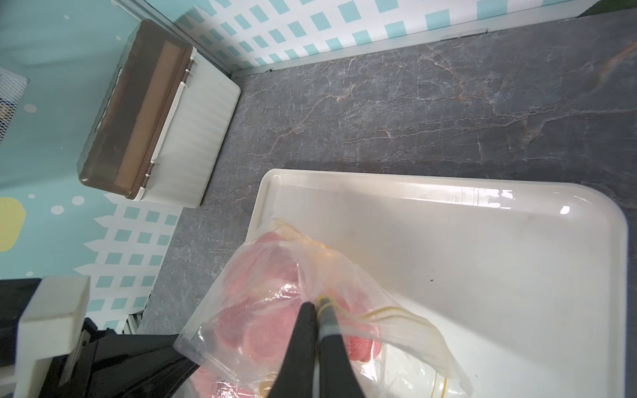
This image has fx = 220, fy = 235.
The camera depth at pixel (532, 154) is 21 centimeters.
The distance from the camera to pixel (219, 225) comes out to 49 centimeters.
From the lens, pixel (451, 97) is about 26 centimeters away.
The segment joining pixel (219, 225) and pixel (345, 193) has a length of 31 centimeters.
